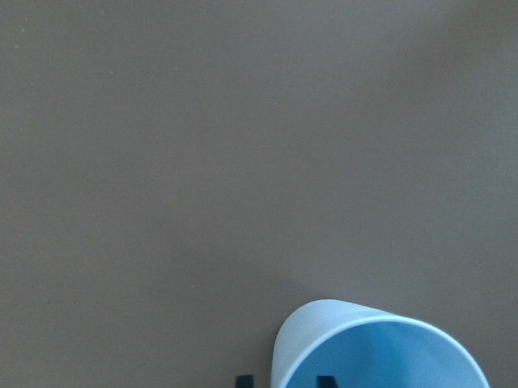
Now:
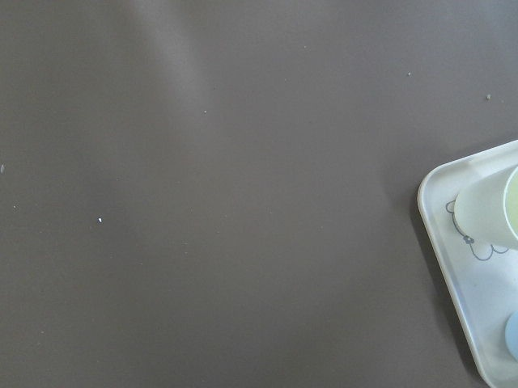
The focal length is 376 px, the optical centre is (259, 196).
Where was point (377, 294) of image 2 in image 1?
out of view
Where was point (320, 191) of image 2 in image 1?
out of view
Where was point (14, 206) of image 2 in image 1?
out of view
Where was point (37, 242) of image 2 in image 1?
out of view
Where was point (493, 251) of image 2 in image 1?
out of view
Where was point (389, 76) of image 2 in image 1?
out of view
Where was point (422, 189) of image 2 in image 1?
out of view
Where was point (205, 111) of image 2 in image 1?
out of view
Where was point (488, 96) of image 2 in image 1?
out of view
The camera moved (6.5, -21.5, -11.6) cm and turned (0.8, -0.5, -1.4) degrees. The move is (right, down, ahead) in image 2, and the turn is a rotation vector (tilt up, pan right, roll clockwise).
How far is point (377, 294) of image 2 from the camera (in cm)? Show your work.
In image 1: out of view, so can't triangulate
Depth ≈ 34.7 cm
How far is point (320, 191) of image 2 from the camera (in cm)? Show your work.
In image 1: out of view, so can't triangulate
Depth ≈ 35.3 cm
